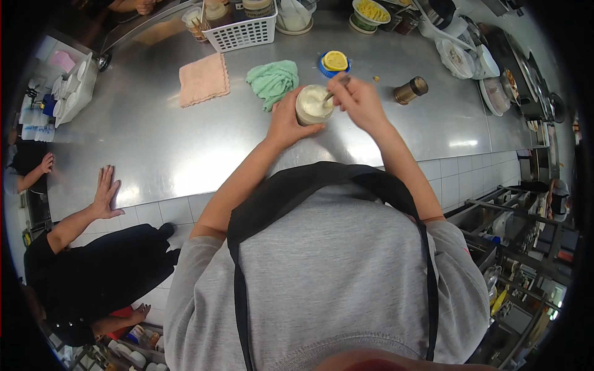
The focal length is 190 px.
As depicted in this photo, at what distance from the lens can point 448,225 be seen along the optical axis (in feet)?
0.745

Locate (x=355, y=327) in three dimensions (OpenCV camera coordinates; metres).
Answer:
(0.049, 0.114, 0.119)

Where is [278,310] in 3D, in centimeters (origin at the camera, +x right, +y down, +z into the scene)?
(-1.5, 10.0, 13.2)

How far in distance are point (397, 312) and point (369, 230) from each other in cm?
8.4

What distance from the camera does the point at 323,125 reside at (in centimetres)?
36.2

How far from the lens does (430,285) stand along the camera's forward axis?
0.417 feet

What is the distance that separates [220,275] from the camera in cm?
15.2

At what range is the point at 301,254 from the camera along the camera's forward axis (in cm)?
16.2

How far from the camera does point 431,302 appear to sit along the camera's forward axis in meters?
0.116

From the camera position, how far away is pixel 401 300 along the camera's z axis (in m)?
0.125

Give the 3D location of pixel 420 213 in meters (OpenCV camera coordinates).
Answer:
(0.195, 0.039, 0.251)

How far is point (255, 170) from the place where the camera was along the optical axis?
1.112ft

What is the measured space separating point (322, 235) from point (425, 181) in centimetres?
22.2

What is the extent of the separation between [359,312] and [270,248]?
0.098 m

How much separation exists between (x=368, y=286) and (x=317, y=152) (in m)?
0.318

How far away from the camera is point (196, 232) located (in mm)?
275
